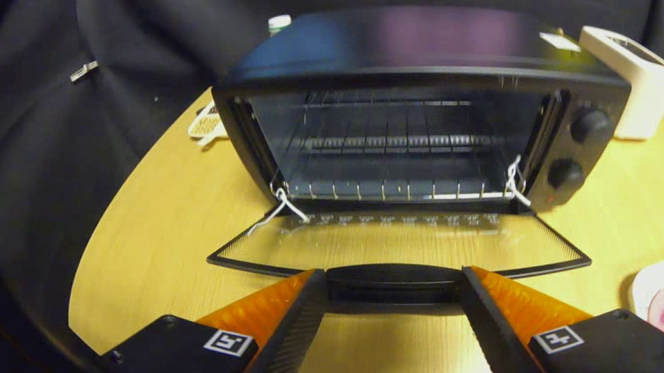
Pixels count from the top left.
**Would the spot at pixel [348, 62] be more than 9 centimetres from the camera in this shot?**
Yes.

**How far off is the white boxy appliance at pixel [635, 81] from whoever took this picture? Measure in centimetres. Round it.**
Approx. 22 centimetres.

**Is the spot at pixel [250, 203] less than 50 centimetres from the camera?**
Yes.

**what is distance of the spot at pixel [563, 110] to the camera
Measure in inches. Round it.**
Approx. 6 inches.

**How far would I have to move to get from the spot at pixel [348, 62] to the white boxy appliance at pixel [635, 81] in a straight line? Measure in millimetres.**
Approx. 441 millimetres.

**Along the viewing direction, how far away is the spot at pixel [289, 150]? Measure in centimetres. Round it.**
Approx. 32 centimetres.

